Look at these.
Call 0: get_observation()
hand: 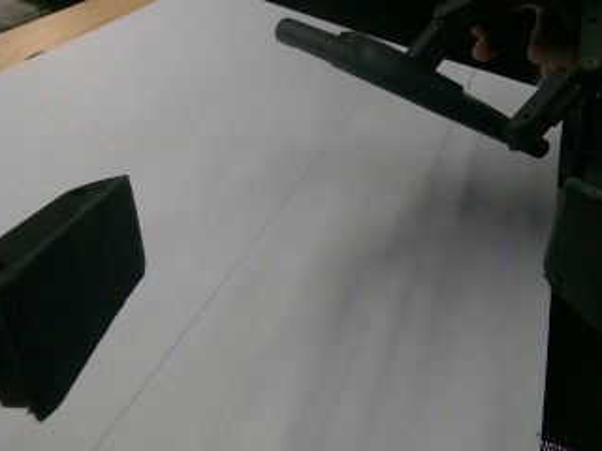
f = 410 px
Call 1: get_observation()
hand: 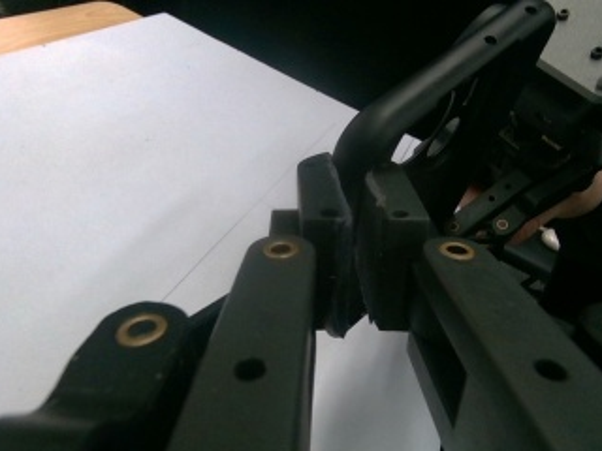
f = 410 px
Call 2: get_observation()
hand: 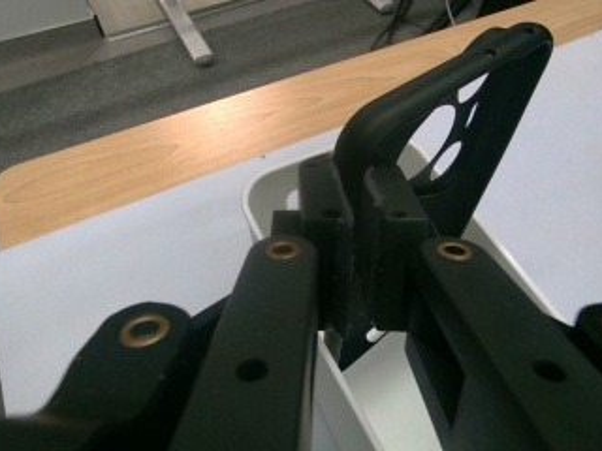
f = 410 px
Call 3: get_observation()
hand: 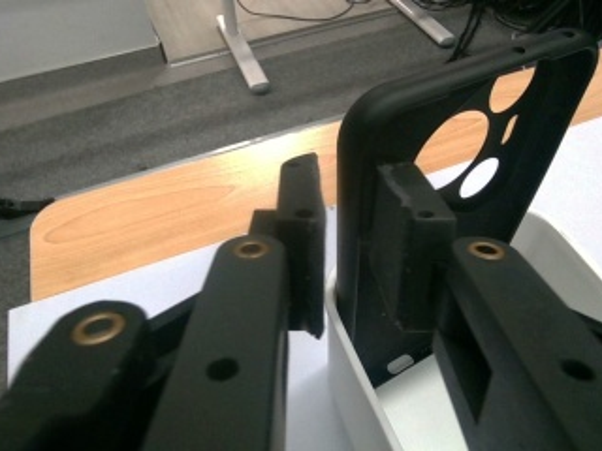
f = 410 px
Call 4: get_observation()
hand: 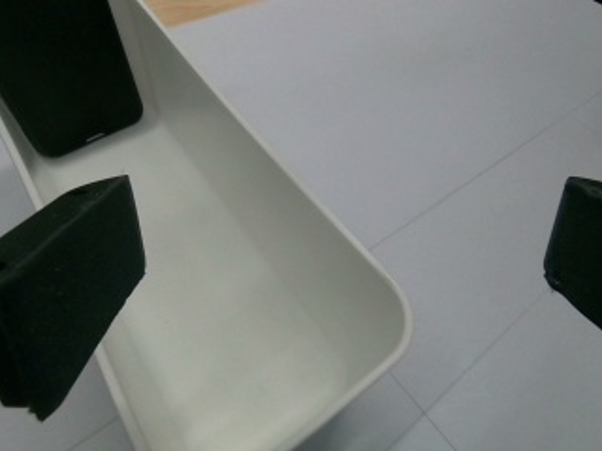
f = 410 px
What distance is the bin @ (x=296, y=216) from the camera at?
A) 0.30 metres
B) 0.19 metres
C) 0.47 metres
B)
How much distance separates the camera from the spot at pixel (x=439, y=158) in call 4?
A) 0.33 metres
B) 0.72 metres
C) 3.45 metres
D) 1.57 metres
A)
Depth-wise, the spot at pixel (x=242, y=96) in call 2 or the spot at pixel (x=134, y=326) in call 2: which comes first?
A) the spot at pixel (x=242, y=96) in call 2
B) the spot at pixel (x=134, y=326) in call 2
B)
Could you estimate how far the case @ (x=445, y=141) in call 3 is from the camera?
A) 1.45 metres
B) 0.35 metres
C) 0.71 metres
B)
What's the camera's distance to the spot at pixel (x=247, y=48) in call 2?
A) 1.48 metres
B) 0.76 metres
A)
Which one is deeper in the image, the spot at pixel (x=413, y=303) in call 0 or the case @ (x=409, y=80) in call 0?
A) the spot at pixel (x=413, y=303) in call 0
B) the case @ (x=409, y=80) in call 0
A)
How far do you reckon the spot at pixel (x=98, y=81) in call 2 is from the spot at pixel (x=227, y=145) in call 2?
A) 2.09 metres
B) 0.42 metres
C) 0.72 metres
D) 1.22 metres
D)
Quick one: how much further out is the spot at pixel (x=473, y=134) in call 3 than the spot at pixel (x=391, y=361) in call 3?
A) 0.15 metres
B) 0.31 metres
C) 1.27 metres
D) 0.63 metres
A)
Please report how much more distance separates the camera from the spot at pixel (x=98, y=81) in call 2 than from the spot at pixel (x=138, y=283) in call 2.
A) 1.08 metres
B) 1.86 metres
A)
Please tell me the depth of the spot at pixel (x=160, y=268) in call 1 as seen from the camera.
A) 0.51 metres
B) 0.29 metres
B)
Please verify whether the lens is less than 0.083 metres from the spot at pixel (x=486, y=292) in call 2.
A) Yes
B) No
A)
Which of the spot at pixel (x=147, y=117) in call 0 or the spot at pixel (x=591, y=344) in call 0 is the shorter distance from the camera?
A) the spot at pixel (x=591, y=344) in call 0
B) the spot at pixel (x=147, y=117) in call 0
A)
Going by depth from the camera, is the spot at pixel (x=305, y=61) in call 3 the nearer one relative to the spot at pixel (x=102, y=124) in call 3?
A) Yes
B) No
B)
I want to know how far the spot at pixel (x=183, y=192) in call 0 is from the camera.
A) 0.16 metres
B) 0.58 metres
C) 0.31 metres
C)
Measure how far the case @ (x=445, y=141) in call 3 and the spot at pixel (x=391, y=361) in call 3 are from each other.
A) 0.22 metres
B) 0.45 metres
A)
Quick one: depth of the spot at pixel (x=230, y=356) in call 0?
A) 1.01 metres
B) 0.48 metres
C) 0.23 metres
C)
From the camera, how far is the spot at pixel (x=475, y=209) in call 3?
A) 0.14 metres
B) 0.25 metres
A)
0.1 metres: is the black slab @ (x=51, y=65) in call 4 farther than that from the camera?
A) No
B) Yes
B)
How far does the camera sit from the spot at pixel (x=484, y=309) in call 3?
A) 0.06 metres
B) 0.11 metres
A)
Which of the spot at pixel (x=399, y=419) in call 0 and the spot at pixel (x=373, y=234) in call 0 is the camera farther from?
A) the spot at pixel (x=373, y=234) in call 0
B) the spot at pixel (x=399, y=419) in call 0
A)
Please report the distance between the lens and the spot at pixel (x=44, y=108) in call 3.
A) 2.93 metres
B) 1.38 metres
B)
